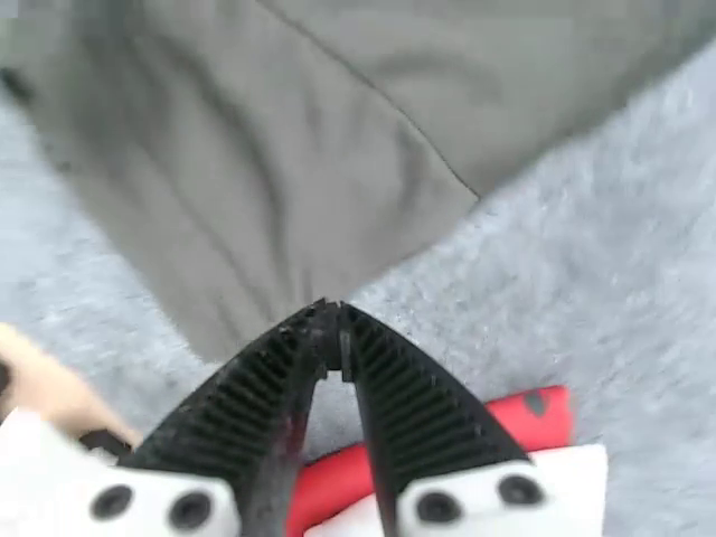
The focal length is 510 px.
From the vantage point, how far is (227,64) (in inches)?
6.12

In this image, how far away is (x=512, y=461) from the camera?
8.2 centimetres

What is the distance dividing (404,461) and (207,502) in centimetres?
3.2

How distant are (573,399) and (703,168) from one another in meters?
0.108

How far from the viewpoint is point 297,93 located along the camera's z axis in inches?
6.34

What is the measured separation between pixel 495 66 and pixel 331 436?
156 millimetres

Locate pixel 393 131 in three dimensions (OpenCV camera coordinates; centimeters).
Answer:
(1.4, -4.3, 16.9)

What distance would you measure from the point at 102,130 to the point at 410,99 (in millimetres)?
97

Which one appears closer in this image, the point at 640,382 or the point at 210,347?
the point at 210,347

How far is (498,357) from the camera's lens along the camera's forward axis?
0.211m

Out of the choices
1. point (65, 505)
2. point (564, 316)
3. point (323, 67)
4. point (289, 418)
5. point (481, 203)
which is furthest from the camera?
point (564, 316)

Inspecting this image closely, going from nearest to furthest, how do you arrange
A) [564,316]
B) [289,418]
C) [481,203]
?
[289,418] < [481,203] < [564,316]

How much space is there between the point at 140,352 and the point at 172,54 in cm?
10.5

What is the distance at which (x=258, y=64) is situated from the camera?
0.156 meters

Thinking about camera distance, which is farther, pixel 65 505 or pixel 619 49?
pixel 619 49

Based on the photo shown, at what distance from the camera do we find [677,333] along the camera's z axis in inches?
8.61

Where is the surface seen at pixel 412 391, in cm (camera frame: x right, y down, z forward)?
(1.2, 2.6, 10.1)

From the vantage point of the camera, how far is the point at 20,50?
0.481 ft

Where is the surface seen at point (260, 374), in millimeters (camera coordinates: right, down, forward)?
(-19, 24, 106)

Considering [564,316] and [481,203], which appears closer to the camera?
[481,203]

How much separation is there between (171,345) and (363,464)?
0.090 metres

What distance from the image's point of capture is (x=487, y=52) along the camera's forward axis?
164mm

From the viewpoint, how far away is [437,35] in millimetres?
160
